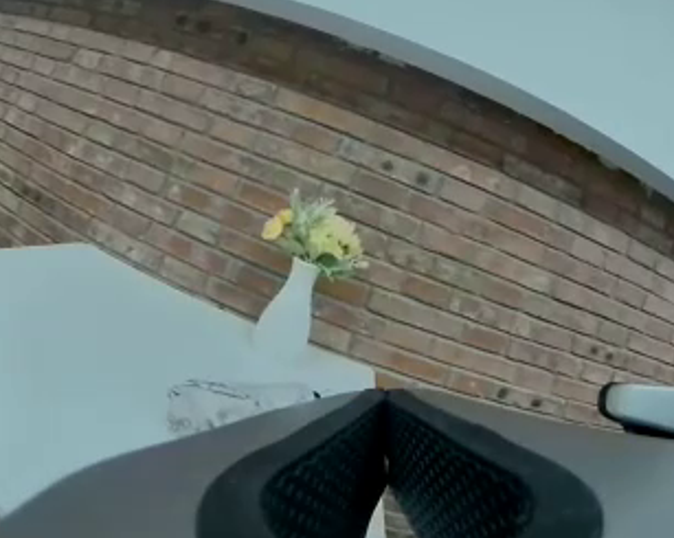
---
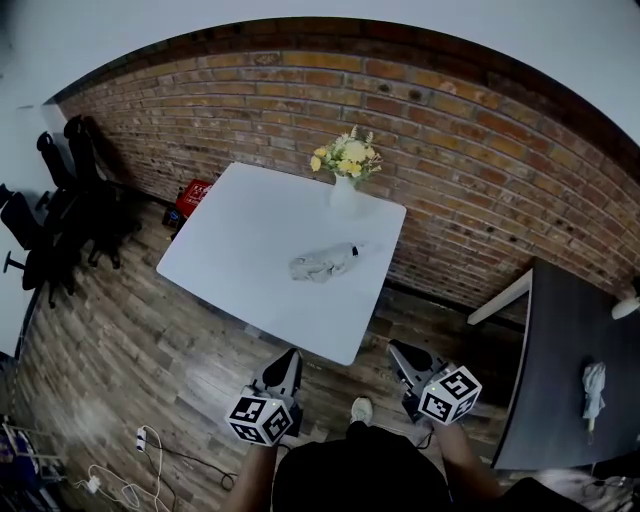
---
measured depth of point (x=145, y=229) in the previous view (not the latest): 755 mm
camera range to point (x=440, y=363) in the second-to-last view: 744 mm
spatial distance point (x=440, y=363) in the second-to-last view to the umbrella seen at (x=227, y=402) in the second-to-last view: 519 mm
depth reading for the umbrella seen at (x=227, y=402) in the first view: 383 mm
